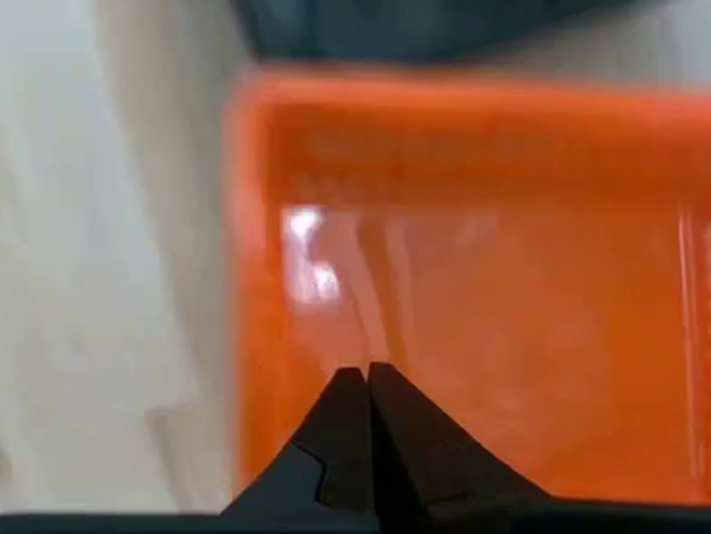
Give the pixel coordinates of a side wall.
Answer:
(262, 308)

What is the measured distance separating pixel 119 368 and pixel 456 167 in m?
0.135

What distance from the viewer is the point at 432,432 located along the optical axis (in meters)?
0.077

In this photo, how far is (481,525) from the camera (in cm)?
5.4

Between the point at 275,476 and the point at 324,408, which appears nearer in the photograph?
the point at 275,476

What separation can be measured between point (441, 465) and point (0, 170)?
0.649 feet

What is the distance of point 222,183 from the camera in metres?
0.217

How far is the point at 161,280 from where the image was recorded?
0.209m

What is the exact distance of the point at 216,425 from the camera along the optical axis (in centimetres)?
20.8

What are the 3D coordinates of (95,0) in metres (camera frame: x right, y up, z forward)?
(-0.097, 0.099, 0.214)

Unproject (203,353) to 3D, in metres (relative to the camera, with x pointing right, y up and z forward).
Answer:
(-0.055, -0.031, 0.209)

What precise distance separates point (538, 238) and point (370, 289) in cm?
6.4

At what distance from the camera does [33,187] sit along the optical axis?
0.663 ft

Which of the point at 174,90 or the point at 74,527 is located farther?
the point at 174,90

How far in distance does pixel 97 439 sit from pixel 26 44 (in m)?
0.145

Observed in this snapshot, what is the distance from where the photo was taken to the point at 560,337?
220 mm

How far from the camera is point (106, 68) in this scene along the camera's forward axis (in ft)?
0.695
